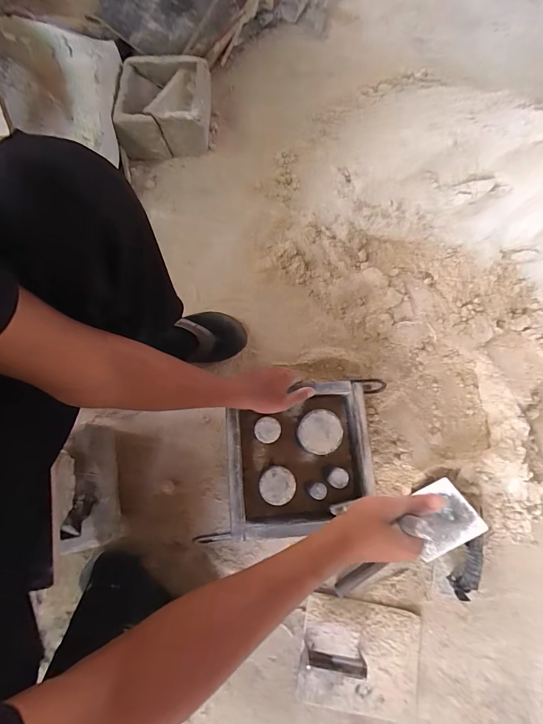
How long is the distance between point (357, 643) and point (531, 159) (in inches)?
35.67

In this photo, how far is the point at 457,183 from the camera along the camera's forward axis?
67.8cm

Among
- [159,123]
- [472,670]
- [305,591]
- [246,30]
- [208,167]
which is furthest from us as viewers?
[246,30]

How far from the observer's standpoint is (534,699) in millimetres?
614

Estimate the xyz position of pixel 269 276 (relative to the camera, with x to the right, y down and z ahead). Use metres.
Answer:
(-0.005, -0.189, 0.780)

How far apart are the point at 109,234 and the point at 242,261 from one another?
19.54 inches

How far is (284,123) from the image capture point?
2.980 ft

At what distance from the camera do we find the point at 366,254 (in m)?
0.79

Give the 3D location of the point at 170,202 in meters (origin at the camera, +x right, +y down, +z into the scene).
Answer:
(-0.229, -0.360, 0.797)

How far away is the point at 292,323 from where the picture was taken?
76.1cm

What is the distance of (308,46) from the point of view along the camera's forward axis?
2.989ft

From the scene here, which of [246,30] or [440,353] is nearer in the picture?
[440,353]

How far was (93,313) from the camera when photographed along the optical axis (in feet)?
1.09

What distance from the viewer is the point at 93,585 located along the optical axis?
533 millimetres

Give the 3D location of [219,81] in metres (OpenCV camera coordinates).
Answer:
(-0.129, -0.695, 0.874)

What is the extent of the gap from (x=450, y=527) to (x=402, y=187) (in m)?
0.66

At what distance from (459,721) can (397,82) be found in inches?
54.76

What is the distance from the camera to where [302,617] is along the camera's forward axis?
2.087ft

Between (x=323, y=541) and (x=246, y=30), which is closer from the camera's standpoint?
(x=323, y=541)

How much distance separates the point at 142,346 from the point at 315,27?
1.05m

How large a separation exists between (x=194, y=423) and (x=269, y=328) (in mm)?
253

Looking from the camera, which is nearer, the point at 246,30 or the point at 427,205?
the point at 427,205

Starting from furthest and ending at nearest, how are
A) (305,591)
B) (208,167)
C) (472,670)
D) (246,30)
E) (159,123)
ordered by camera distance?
(246,30), (208,167), (159,123), (472,670), (305,591)
